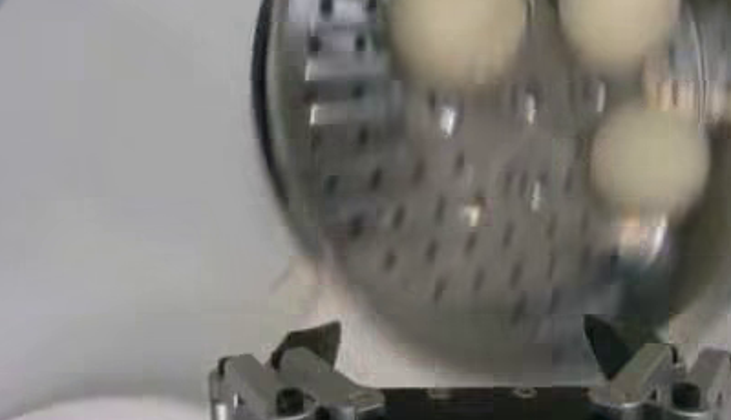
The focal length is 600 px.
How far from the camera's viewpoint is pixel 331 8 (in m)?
0.318

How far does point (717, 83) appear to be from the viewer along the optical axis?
13.70 inches

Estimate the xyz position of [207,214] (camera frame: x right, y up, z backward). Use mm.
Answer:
(-113, -3, -454)

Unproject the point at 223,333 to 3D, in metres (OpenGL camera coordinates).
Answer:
(-0.102, -0.091, -0.462)

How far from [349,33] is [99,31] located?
0.205 metres

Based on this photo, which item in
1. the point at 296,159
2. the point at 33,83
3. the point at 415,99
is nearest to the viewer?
the point at 296,159

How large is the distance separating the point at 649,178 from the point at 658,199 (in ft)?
0.047

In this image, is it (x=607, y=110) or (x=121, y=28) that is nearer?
(x=607, y=110)

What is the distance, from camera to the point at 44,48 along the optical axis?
0.423 meters

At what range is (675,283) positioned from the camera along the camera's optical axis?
0.330 m

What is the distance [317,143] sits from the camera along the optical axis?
322mm

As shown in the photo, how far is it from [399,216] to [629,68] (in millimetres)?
166

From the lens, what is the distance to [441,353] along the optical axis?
0.295 m

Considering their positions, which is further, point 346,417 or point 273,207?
point 273,207

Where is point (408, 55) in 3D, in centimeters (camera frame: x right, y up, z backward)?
(2.3, 8.0, -30.8)

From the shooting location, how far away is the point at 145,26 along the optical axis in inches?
17.14

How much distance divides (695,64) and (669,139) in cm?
6.9

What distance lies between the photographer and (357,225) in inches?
12.97

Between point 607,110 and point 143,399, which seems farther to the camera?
point 143,399

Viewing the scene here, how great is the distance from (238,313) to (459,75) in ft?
0.847

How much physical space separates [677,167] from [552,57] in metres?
0.097

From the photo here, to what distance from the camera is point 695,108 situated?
13.96 inches

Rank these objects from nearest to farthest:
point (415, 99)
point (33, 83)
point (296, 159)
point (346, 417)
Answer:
point (346, 417), point (296, 159), point (415, 99), point (33, 83)
